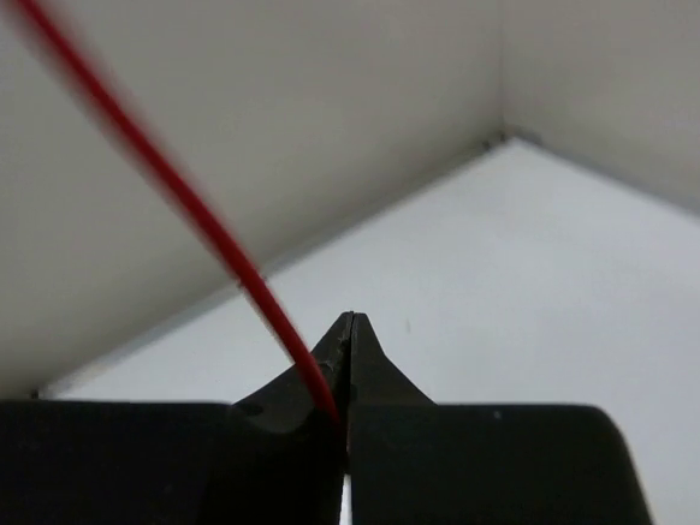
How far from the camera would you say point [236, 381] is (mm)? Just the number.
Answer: 420
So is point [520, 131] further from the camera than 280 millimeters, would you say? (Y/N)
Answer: Y
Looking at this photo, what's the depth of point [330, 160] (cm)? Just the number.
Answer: 53.6
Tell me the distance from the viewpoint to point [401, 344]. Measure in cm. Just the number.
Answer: 40.8
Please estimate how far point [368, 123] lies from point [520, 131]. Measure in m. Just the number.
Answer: 0.229
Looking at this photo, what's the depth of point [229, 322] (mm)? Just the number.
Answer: 477
